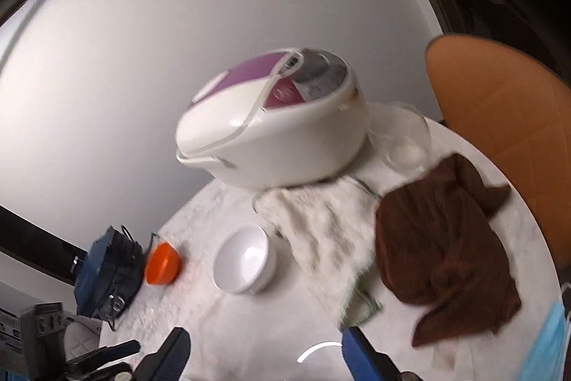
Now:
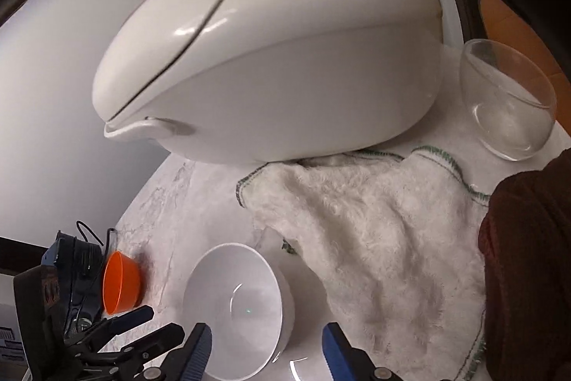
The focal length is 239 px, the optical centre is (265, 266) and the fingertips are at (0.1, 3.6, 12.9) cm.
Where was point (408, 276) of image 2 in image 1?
[331, 236]
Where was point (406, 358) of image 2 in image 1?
[330, 274]
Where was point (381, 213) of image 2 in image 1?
[321, 209]
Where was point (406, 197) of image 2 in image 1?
[334, 200]
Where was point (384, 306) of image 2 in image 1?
[318, 250]
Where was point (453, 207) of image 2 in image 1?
[358, 202]
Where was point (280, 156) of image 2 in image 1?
[277, 182]
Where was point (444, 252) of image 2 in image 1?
[353, 224]
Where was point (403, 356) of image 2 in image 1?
[328, 273]
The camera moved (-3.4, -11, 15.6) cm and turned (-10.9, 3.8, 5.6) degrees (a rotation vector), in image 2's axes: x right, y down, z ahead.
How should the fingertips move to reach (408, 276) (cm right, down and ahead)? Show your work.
In image 1: (331, 236)
Lens distortion: too large to triangulate
Depth by eye ≈ 13.5 cm
Right of the camera ≈ 9.2 cm
Down from the camera ≈ 0.6 cm
From the fingertips = (right, down, depth) − fingertips = (9.2, 0.6, 13.5) − (0.1, 3.6, 12.9) = (9.1, -3.0, 0.6) cm
If I closed now, would that point be between the fingertips? no
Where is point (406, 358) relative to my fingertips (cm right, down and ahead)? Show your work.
In image 1: (330, 274)
Lens distortion: too large to triangulate
Depth by eye ≈ 12.6 cm
Right of the camera ≈ 9.1 cm
Down from the camera ≈ 5.9 cm
From the fingertips = (right, down, depth) − fingertips = (9.1, 5.9, 12.6) − (0.1, 3.6, 12.9) = (9.0, 2.3, -0.3) cm
If I closed now, would that point be between the fingertips? no
